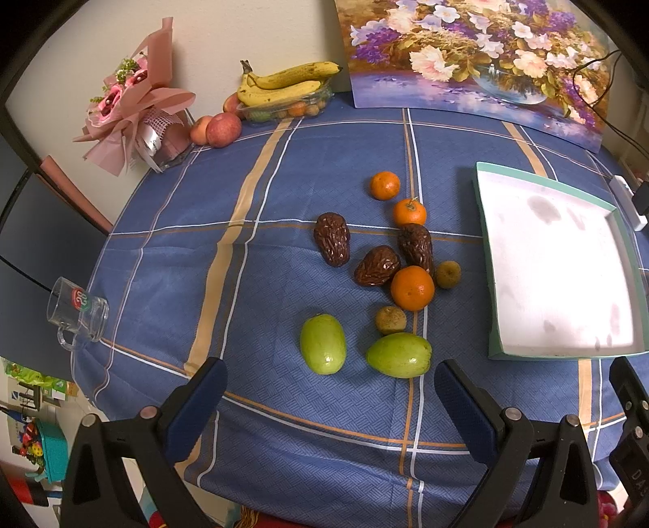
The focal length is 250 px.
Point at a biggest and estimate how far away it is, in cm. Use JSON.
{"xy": [412, 287], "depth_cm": 19.5}
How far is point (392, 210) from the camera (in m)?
0.26
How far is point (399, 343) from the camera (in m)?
0.18
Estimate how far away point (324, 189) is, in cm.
29.3
